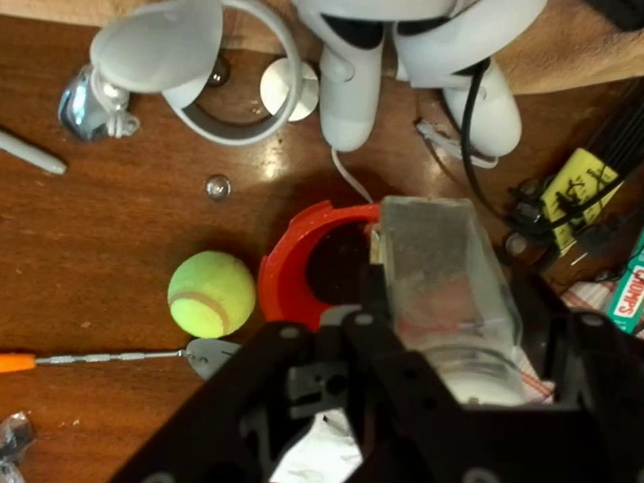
### Pick the nearer of the point at 504,361 and the point at 604,162.
the point at 504,361

### How far does the camera sit from the tennis ball at 210,296? (Unit: inches)
13.7 inches

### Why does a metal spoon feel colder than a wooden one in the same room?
Metal conducts heat away from your hand faster than wood does.

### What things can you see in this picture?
There is a yellow-green ball, a red round container, a clear container in a black gripper, white VR-style controllers, a tool with an orange handle and some black cables on a wooden surface.

### I need to know if the point at 440,247 is closer than 5 inches to the camera.
no

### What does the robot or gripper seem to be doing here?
It seems to be holding a clear container over or beside a red round container, perhaps to move it or put it in.

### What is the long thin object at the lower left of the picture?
It is a tool with an orange handle, a thin metal shaft and a flat, wide end.

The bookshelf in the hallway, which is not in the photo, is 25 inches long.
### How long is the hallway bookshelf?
25 inches

